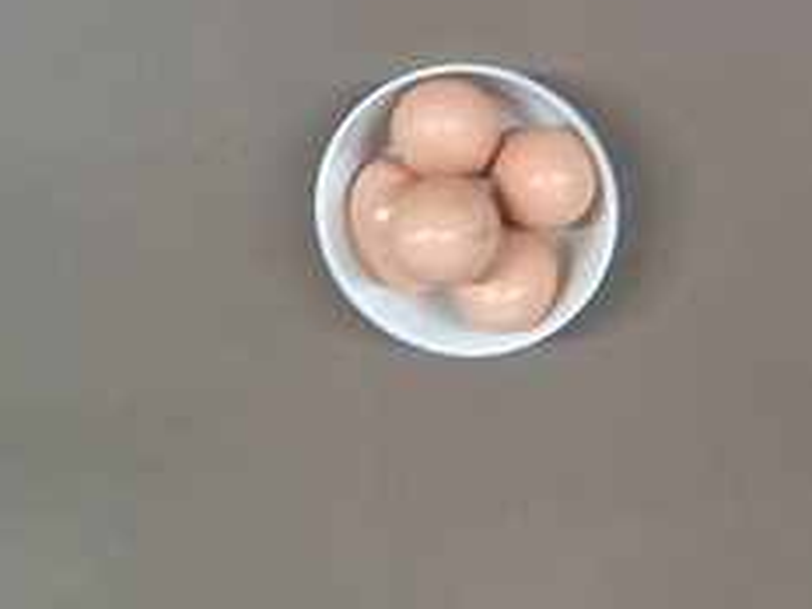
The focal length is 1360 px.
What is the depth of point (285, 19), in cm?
56.0
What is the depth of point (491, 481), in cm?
62.3
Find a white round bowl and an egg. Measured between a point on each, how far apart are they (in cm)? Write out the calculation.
White round bowl: at (425, 320), depth ≈ 56.1 cm
Egg: at (449, 117), depth ≈ 52.1 cm
Gap in the image plane ≈ 8.0 cm
Depth gap = 56.1 - 52.1 = 4.0 cm
Straight-line distance = sqrt(gap in the image plane^2 + depth gap^2) = sqrt(8.0^2 + 4.0^2) = 8.9 cm
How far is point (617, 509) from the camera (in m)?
0.62
